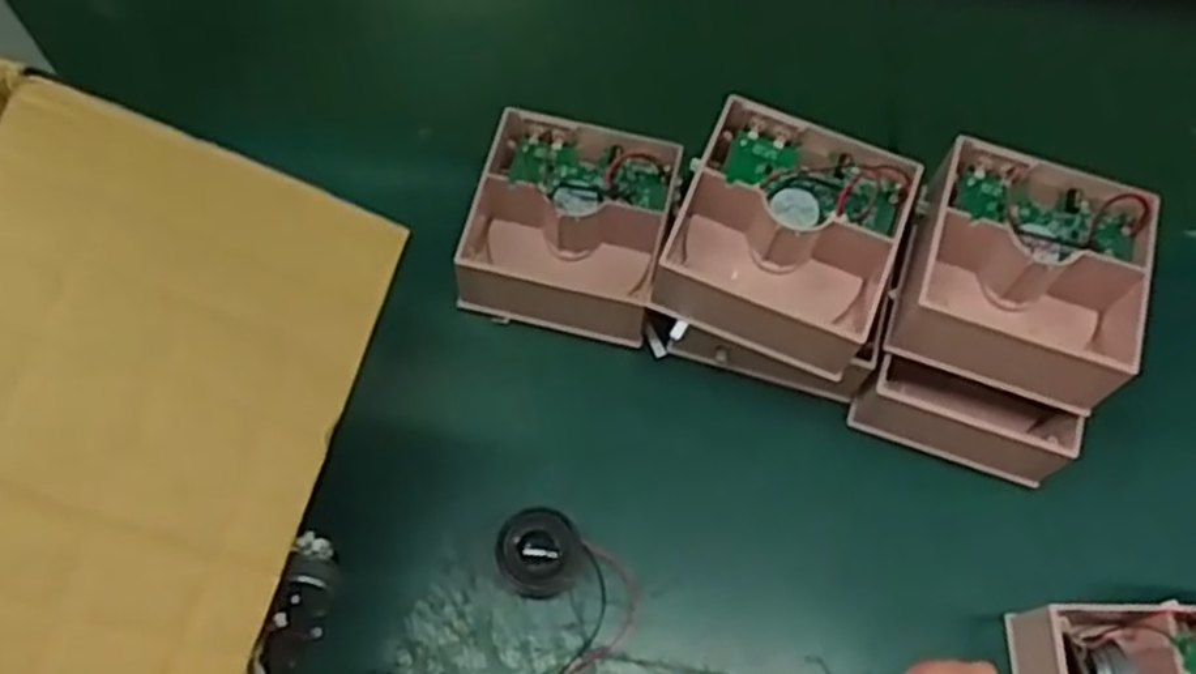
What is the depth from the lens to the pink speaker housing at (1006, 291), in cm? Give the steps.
Opposite edges: (908, 245), (1147, 318)
Physical span parallel to the image plane ≈ 12.0 cm
Span in the image = √((1147 - 908)² + (318 - 245)²) = 250 px
Focal length ≈ 1020 px
Depth = focal length × physical span / span in the image = 1020 × 12.0 / 250 = 49.0 cm
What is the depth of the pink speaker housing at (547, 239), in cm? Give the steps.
Opposite edges: (588, 124), (542, 327)
Physical span parallel to the image plane ≈ 11.4 cm
Span in the image = √((588 - 542)² + (327 - 124)²) = 208 px
Depth = focal length × physical span / span in the image = 1020 × 11.4 / 208 = 55.9 cm
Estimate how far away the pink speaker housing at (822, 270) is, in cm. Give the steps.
Opposite edges: (817, 125), (749, 375)
Physical span parallel to the image plane ≈ 12.7 cm
Span in the image = √((817 - 749)² + (375 - 125)²) = 259 px
Depth = focal length × physical span / span in the image = 1020 × 12.7 / 259 = 50.0 cm
